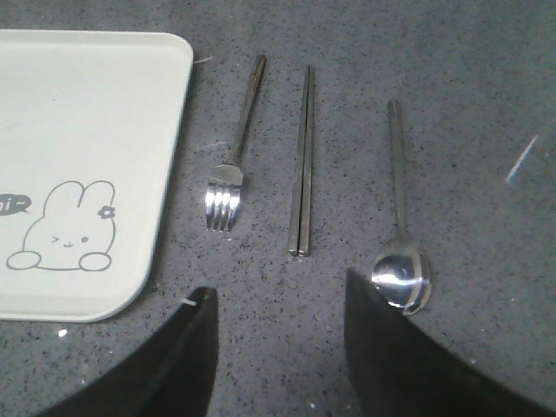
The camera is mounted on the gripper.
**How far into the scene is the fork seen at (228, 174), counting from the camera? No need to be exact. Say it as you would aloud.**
thirty-two centimetres

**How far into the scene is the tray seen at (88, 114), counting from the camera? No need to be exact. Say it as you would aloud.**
thirty-five centimetres

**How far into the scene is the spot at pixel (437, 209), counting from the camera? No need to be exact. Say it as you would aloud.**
thirty centimetres

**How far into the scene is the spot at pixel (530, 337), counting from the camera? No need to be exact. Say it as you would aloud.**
twenty-five centimetres

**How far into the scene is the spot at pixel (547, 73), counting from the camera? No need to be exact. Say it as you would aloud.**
thirty-eight centimetres

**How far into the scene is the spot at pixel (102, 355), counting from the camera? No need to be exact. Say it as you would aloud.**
twenty-five centimetres

